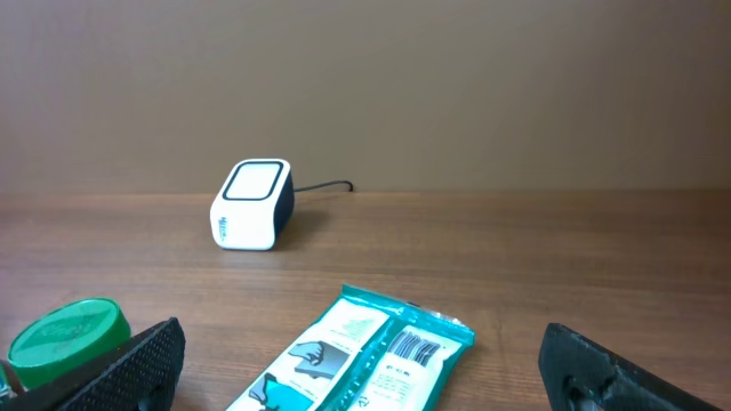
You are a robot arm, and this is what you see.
Which way do you tap the green-lidded jar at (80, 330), left or right in this view, to close the gap between it and the green-and-white crinkly plastic package?
Answer: right
As a shutter curtain closes across the frame starting from the left, which is hidden last, the green-lidded jar or the green-and-white crinkly plastic package?
Answer: the green-and-white crinkly plastic package
